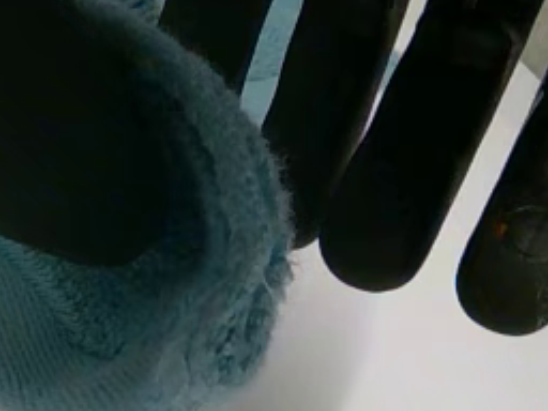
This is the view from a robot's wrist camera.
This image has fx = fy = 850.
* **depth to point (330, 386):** 214 mm
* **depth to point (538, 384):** 293 mm
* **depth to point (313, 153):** 140 mm
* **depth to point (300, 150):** 140 mm
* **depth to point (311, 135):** 140 mm
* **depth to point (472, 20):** 129 mm
